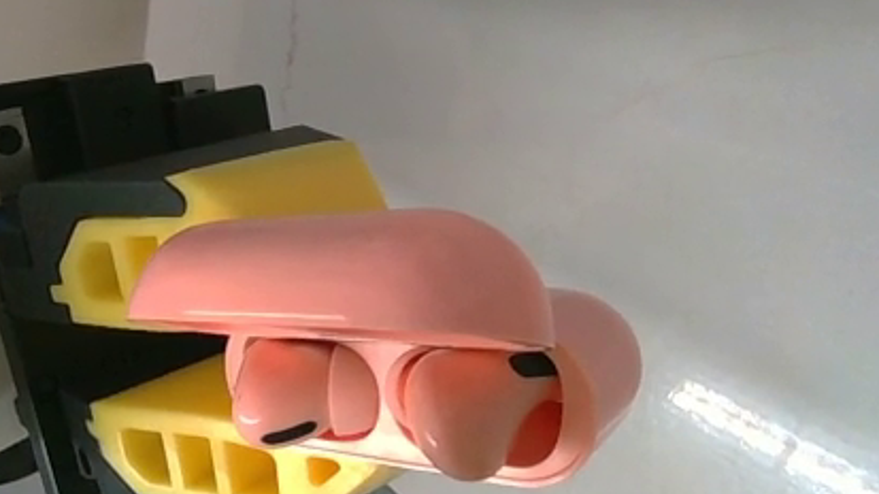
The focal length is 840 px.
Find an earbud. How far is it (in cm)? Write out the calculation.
Pixel: (469, 401)
Edges: (405, 415), (535, 415)
Size in pixels = 535 - 405 = 130 px
Actual size ≈ 1.6 cm
Distance = focal length × actual size / size in pixels = 840 × 1.6 / 130 = 10.3 cm
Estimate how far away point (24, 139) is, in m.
0.17
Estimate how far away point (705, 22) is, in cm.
28.6
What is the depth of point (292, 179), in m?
0.13
